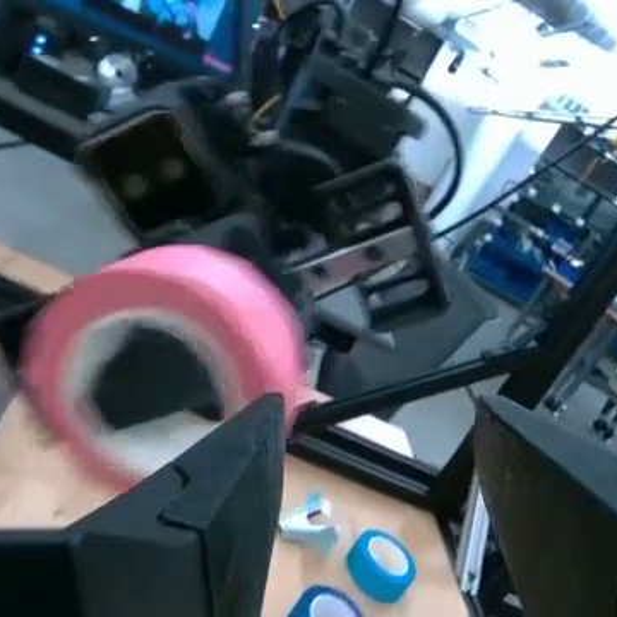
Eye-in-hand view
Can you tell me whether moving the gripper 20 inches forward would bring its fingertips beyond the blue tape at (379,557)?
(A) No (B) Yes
(B) Yes

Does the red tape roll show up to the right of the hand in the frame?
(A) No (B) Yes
(A) No

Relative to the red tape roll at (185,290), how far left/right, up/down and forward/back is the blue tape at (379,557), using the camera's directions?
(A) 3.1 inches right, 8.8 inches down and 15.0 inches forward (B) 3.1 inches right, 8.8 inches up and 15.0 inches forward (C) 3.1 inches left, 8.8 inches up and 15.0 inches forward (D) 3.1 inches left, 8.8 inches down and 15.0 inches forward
(A) 3.1 inches right, 8.8 inches down and 15.0 inches forward

